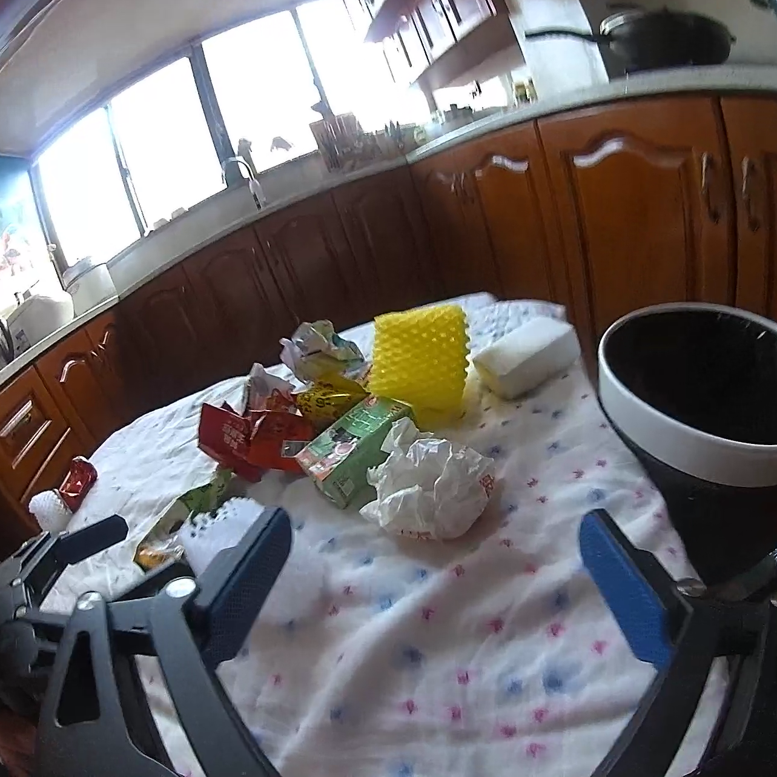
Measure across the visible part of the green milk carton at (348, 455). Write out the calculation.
True size ≈ 8.5 cm
Endpoints: (316, 485), (406, 404)
Apparent size = √((406 - 316)² + (485 - 404)²) = 121 px
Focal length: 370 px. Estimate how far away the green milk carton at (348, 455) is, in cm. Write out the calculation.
Depth = focal length × true size / apparent size = 370 × 8.5 / 121 = 26.0 cm
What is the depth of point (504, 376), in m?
0.274
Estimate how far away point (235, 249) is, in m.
1.284
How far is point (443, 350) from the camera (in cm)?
26.4
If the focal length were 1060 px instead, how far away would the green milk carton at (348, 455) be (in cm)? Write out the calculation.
Depth = focal length × true size / apparent size = 1060 × 8.5 / 121 = 74.5 cm
